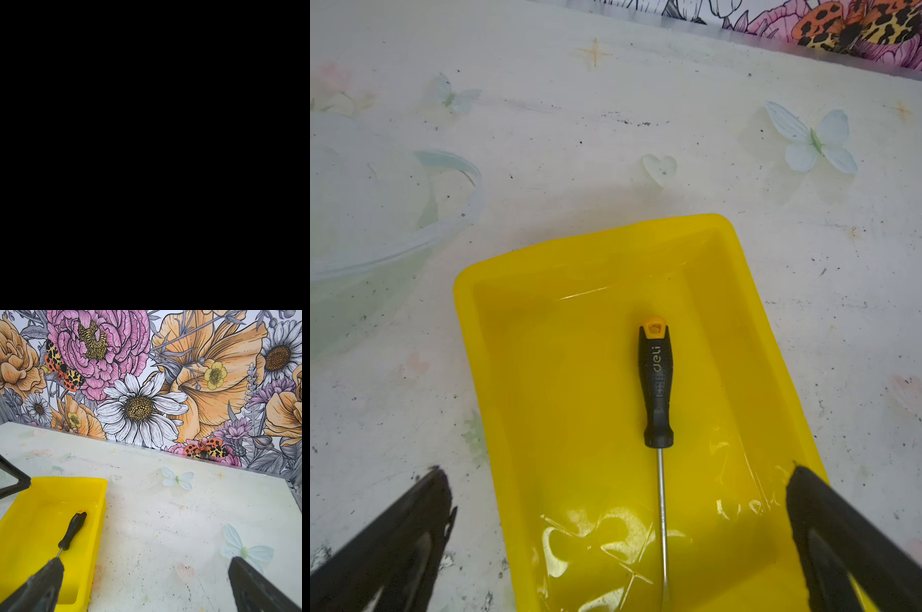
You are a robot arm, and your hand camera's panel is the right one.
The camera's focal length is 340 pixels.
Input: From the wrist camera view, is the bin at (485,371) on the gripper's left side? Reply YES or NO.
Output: YES
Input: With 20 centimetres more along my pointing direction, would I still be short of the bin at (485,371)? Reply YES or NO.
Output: NO
